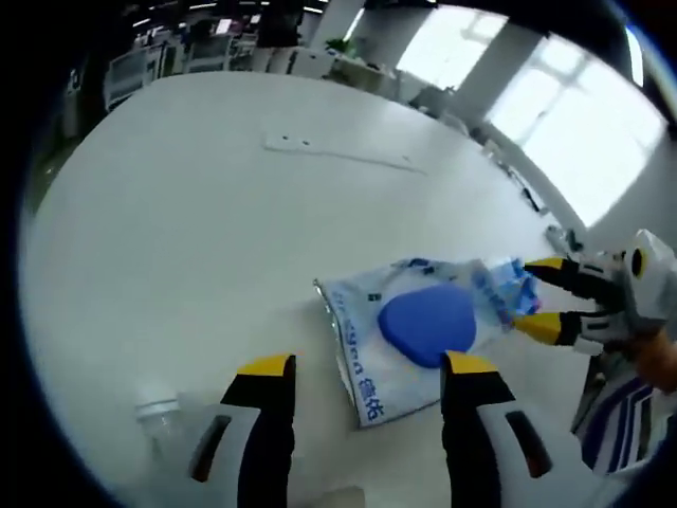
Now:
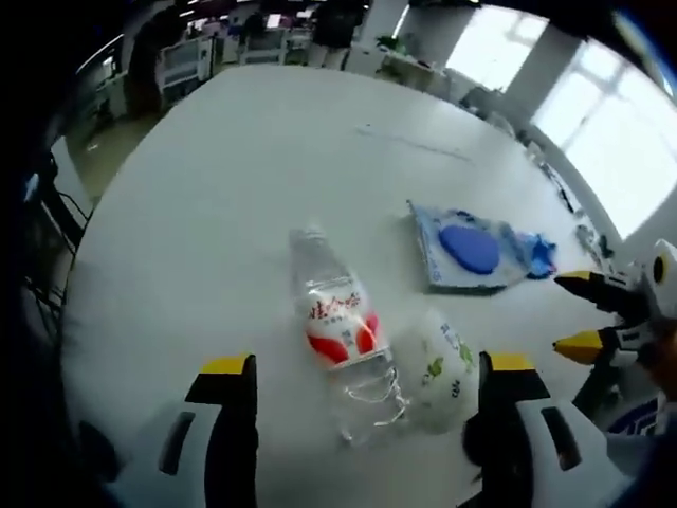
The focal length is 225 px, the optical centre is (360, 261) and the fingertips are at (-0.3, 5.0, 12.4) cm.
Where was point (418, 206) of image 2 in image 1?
[338, 283]
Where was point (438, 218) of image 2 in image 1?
[376, 291]
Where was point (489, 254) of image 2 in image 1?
[459, 325]
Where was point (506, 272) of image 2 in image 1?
[484, 345]
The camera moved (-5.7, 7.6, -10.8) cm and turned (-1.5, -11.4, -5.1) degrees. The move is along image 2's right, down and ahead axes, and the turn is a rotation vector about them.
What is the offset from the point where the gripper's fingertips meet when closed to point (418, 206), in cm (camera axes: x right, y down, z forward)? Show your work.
Same point in image 1: (338, 283)
Lens distortion: small
Corrected for the turn = (338, 283) rotated by (1.5, 11.4, 5.1) degrees = (381, 277)
Disparity in y = 277 − 206 = 71 px
Pixels from centre = 277 − 261 = 16 px
Depth = (focal length × move down − pixels from centre × move ahead) / disparity = (225 × 7.6 − 16 × (-10.8)) / 71 = (1710 − (-172.8)) / 71 = 1882.8 / 71 = 26.5 cm
Right of the camera ≈ 7.2 cm
Down from the camera ≈ -6.7 cm
From the fingertips = (right, down, depth) − fingertips = (7.2, -6.7, 26.5) − (-0.3, 5.0, 12.4) = (7.5, -11.7, 14.1) cm
Between the fingers? no
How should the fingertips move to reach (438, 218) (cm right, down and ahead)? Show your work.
Same point in image 1: (376, 291)
Lens distortion: small
Corrected for the turn = (376, 291) rotated by (1.5, 11.4, 5.1) degrees = (419, 289)
Disparity in y = 289 − 218 = 71 px
Pixels from centre = 289 − 261 = 28 px
Depth = (focal length × move down − pixels from centre × move ahead) / disparity = (225 × 7.6 − 28 × (-10.8)) / 71 = (1710 − (-302.4)) / 71 = 2012.4 / 71 = 28.3 cm
Right of the camera ≈ 10.4 cm
Down from the camera ≈ -5.7 cm
From the fingertips = (right, down, depth) − fingertips = (10.4, -5.7, 28.3) − (-0.3, 5.0, 12.4) = (10.7, -10.7, 15.9) cm
Between the fingers? no
